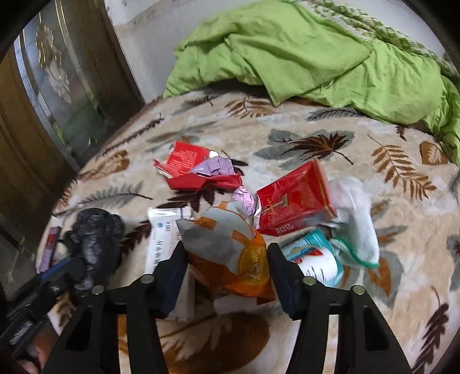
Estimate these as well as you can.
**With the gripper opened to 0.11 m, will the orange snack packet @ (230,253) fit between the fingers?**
Yep.

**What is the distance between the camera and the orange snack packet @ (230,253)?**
The depth is 10 cm.

